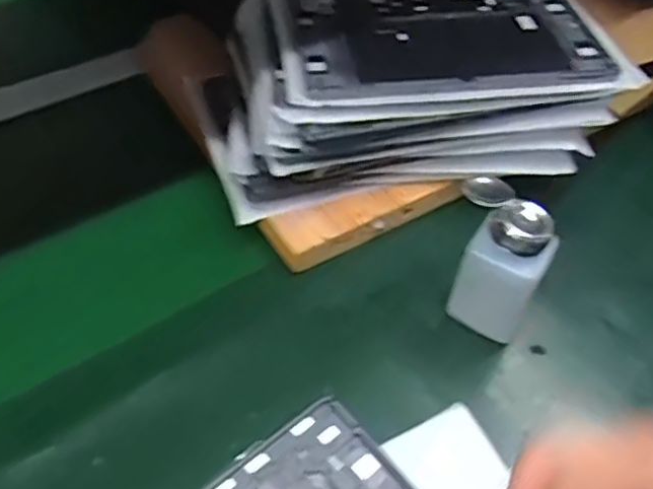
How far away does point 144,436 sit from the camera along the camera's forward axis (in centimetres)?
44.4

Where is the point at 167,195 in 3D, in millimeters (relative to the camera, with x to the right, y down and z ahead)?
(-136, -43, 571)

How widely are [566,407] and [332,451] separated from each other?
6.48 inches

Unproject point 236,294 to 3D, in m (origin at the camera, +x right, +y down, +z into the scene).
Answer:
(-0.076, 0.042, 0.568)

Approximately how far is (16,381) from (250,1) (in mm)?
386

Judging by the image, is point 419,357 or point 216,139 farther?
point 216,139

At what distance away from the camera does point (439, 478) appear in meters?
0.421

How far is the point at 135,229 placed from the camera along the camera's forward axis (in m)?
0.574

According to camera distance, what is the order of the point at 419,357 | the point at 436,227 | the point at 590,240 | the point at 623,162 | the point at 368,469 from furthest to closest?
1. the point at 590,240
2. the point at 623,162
3. the point at 436,227
4. the point at 419,357
5. the point at 368,469

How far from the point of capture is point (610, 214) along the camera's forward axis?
0.894 metres

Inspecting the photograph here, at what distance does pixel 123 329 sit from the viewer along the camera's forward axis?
0.577 m

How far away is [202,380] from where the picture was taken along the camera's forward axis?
1.506 ft

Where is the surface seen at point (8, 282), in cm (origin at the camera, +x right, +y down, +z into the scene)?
(-26.2, 3.0, 56.2)

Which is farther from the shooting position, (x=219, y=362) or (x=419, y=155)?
(x=419, y=155)

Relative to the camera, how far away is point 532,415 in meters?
0.454

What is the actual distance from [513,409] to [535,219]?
0.133 m

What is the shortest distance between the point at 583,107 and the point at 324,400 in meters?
0.305

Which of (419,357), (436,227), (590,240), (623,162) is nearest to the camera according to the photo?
(419,357)

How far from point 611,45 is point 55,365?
0.537 metres

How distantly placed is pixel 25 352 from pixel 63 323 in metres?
0.036

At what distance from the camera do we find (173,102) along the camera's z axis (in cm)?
63.8

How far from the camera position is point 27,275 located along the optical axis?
566 millimetres

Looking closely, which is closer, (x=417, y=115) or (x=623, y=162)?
(x=417, y=115)
